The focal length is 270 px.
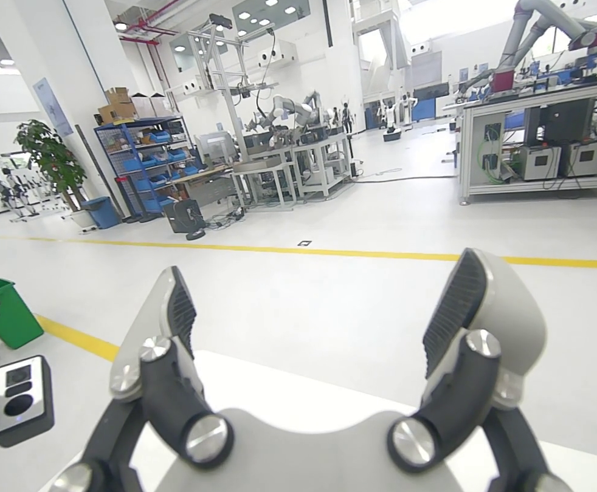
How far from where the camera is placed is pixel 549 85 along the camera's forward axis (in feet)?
7.922

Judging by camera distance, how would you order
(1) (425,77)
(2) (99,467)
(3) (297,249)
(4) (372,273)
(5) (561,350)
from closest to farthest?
(2) (99,467)
(5) (561,350)
(4) (372,273)
(3) (297,249)
(1) (425,77)

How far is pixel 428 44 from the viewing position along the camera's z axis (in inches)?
234.26

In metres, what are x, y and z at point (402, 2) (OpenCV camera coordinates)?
(2.330, -5.392, 5.952)

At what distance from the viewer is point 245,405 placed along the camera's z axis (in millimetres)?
490

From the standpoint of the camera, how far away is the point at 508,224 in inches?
84.66

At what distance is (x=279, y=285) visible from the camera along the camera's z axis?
7.180 ft

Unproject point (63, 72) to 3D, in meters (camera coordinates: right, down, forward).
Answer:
(-3.541, -2.624, 4.342)

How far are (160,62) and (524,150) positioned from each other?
778.9 centimetres

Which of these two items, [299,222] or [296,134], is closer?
[299,222]

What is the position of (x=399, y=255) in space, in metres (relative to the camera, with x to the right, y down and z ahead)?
(0.834, 0.080, 2.188)

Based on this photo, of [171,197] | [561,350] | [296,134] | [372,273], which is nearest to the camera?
[561,350]

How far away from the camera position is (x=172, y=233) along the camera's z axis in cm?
416.6

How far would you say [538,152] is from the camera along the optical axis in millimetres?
2313

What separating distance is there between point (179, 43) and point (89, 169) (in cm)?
392.8

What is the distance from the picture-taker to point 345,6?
5.630 m

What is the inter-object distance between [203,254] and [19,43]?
4350 millimetres

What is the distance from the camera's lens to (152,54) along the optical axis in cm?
675.9

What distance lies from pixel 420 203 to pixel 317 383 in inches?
118.13

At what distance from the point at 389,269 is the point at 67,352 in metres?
2.327

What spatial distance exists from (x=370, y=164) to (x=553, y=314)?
464.2cm

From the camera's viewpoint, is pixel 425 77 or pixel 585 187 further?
pixel 425 77

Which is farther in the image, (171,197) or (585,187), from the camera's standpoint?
(171,197)
